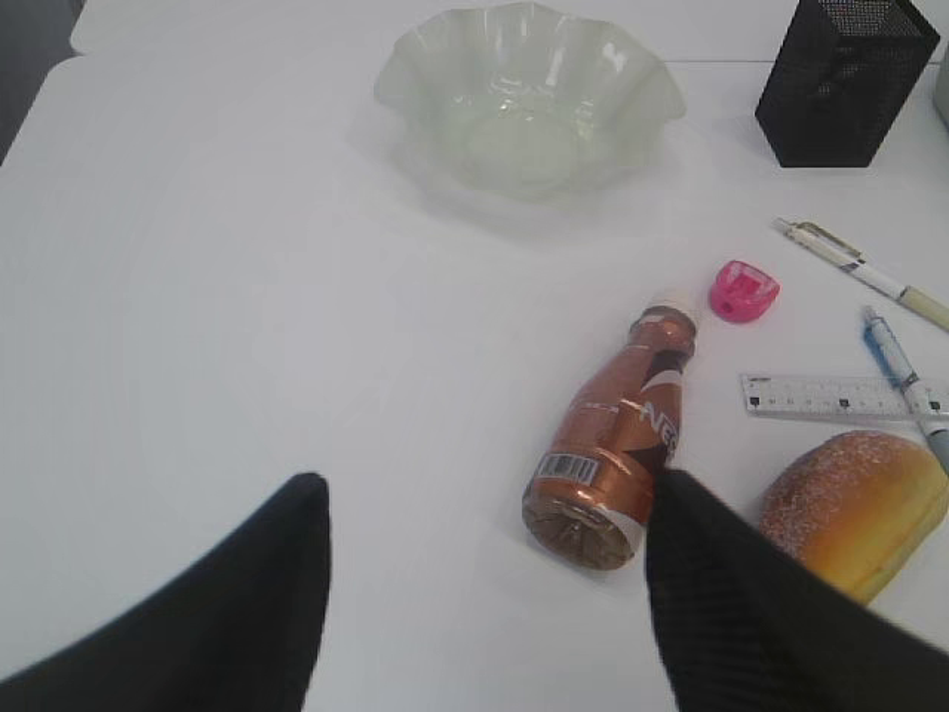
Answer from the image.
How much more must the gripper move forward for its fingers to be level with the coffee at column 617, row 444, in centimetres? About 19.7 centimetres
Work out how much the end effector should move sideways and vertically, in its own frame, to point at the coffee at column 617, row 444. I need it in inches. 2.5 inches right, 3.8 inches down
